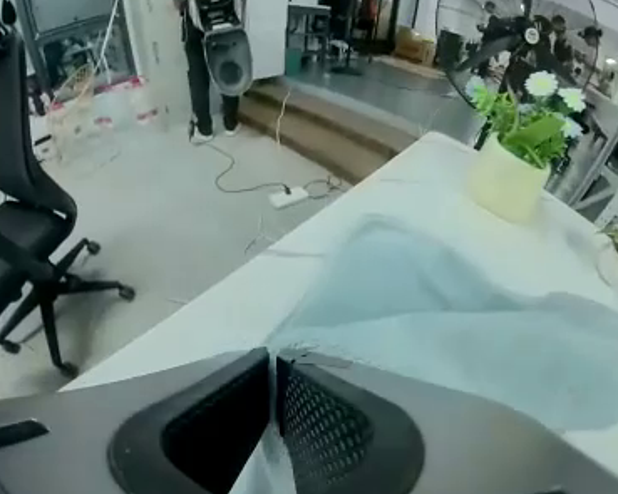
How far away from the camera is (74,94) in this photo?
1.370 meters

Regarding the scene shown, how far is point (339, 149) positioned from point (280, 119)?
25.48 inches

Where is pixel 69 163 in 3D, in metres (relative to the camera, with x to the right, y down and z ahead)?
(-1.975, -0.678, 1.484)

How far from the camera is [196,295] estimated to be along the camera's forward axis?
97.4 cm

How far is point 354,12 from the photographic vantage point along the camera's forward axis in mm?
2624

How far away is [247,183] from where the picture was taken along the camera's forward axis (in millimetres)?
1492

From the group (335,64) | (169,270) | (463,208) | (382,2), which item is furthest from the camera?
(382,2)

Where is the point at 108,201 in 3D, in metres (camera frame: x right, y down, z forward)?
(-1.235, -0.267, 1.257)

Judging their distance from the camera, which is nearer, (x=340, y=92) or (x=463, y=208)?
(x=463, y=208)

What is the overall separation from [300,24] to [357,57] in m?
1.438

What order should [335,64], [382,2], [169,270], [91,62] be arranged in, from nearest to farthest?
[169,270] → [91,62] → [335,64] → [382,2]

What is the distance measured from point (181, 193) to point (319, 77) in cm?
205.0

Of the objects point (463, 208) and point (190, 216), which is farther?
point (190, 216)

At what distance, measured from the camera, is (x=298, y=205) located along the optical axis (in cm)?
140.3

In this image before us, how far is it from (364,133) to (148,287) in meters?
1.659

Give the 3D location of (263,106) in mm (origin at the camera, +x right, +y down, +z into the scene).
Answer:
(-401, -1321, 2136)

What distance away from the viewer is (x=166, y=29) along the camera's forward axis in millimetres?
1397

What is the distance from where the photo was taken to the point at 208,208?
4.303 ft

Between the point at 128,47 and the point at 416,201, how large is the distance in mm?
2975

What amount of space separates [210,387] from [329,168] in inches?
66.55

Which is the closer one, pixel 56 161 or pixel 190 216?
pixel 190 216

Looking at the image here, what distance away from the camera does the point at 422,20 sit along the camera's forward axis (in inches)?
163.67

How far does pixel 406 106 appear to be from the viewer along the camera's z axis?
6.631ft
